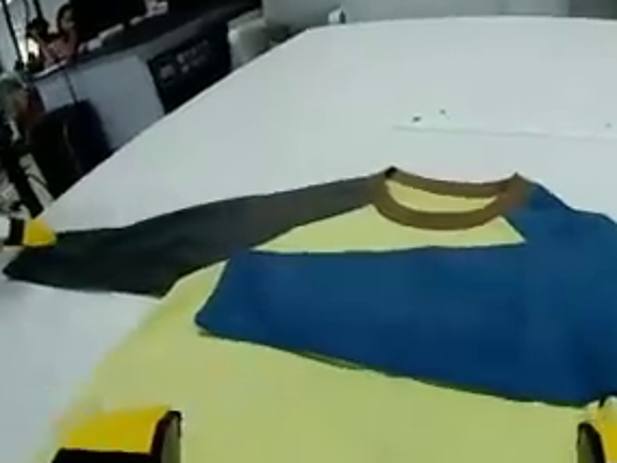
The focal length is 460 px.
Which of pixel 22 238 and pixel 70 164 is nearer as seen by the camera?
pixel 22 238

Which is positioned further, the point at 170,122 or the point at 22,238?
the point at 170,122

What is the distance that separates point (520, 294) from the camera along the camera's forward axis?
272 mm

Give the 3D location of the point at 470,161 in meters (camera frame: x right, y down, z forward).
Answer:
(0.159, -0.069, 0.429)

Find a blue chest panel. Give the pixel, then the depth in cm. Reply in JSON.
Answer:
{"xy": [452, 301], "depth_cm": 28.7}

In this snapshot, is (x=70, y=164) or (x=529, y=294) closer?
(x=529, y=294)

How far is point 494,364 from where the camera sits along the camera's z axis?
23.9 cm

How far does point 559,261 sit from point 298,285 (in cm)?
18.9

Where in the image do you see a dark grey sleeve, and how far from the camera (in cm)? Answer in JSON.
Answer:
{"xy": [194, 244], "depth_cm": 42.3}

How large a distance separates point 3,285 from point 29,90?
2.790m

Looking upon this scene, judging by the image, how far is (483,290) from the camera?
0.286 meters

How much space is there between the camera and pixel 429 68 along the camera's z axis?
683 mm

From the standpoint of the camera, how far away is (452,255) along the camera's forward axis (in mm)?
323

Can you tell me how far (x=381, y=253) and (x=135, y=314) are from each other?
211 mm

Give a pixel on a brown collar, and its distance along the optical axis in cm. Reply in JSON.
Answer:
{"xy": [448, 192], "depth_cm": 38.8}

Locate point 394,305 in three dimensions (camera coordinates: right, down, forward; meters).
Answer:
(0.056, 0.049, 0.298)

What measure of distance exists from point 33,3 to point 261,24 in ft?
13.289

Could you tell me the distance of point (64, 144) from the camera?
7.225ft

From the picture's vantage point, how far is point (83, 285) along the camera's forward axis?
16.53 inches

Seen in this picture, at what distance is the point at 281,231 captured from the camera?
0.401 metres
